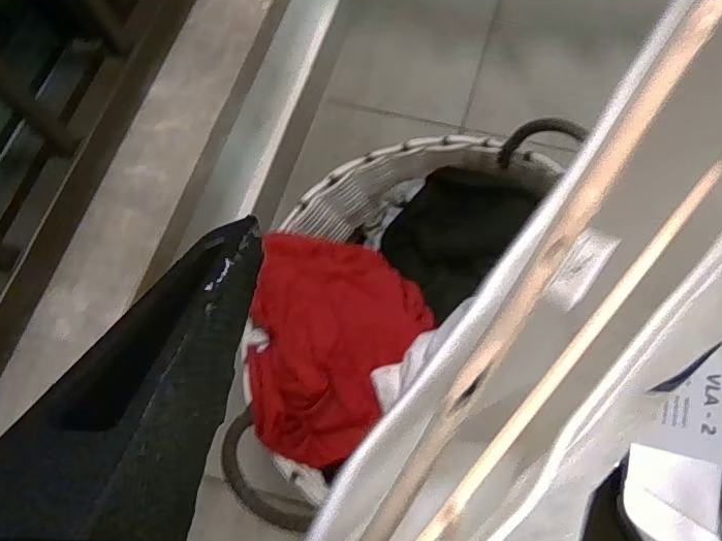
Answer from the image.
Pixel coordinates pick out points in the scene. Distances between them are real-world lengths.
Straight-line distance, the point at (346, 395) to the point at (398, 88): 70.8 centimeters.
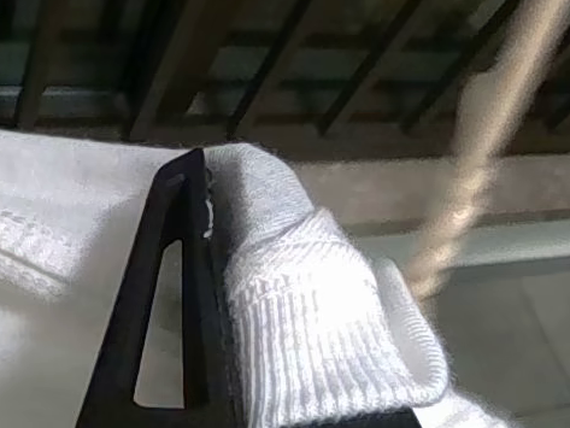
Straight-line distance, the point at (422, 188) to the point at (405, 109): 11.9 centimeters.
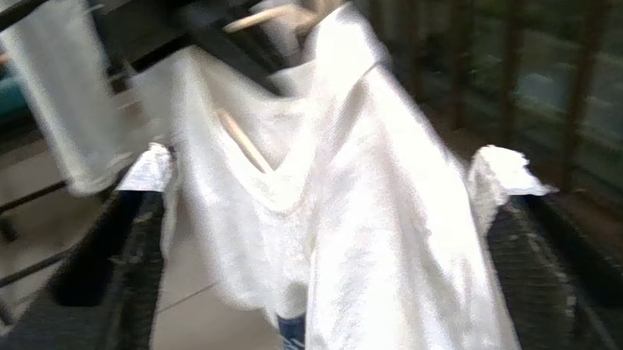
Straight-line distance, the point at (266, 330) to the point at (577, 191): 69.9 centimeters.
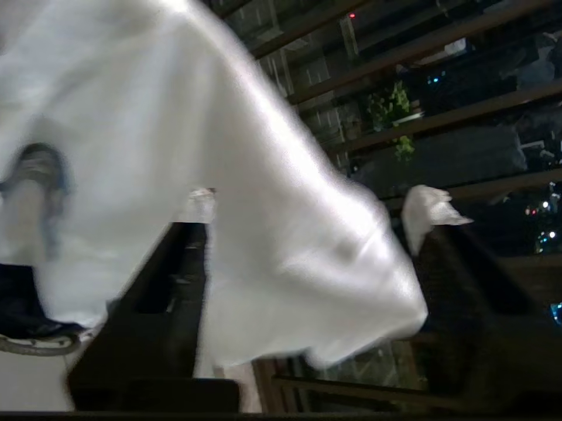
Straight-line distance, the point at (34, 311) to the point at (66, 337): 5.8 centimeters.
